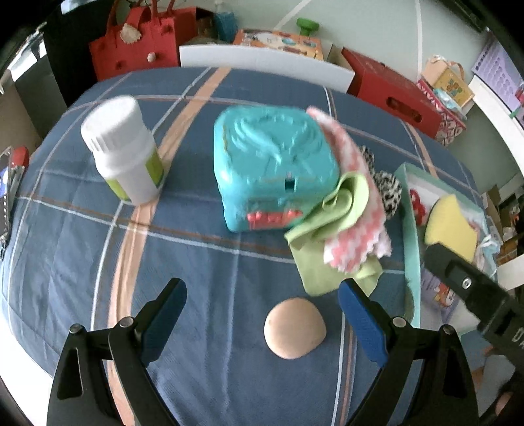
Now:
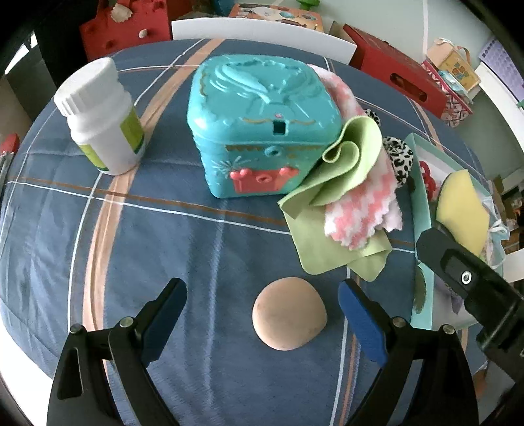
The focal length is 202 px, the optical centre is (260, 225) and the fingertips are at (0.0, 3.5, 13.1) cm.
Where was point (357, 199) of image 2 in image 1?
[352, 231]
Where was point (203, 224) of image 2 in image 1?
[222, 255]
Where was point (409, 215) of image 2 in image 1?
[399, 240]
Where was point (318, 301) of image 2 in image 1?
[319, 318]
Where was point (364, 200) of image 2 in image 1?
[358, 232]
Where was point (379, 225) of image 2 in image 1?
[370, 253]
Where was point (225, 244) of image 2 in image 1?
[240, 272]
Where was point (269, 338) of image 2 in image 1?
[278, 348]
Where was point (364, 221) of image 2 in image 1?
[357, 250]
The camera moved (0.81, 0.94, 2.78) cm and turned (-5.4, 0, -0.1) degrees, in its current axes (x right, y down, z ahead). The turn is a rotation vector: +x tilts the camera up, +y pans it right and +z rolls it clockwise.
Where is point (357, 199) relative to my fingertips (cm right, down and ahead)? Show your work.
Same point in image 1: (352, 231)
Lens distortion: too large to triangulate
Depth ≈ 13.5 cm
Right of the camera ≈ 7.1 cm
Down from the camera ≈ -1.9 cm
From the fingertips = (right, down, depth) - fingertips = (7.1, -1.9, 13.5) - (0.0, 3.5, 13.1) = (7.1, -5.4, 0.4) cm
If I closed now, would that point be between the fingertips? no
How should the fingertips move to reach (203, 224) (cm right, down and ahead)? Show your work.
Same point in image 1: (222, 255)
Lens distortion: small
Without the rotation = (222, 255) rotated by (5.4, 0, 0.1) degrees = (222, 236)
Disparity in x = 222 - 203 = 19 px
Pixels from centre = 222 - 260 = -38 px
Depth = (focal length * move right - pixels from centre * move ahead) / disparity = (202 * 0.81 - (-38) * 2.78) / 19 = (163.62 - (-105.64)) / 19 = 269.26 / 19 = 14.2 cm
Right of the camera = (x - centre x) * depth / focal length = (203 - 260) * 14.2 / 202 = -4.0 cm
Down from the camera = (y - centre y) * depth / focal length = (224 - 225) * 14.2 / 202 = -0.1 cm
From the fingertips = (right, down, depth) - fingertips = (-4.0, -0.1, 14.2) - (0.0, 3.5, 13.1) = (-4.0, -3.6, 1.1) cm
If I closed now, would that point be between the fingertips? no
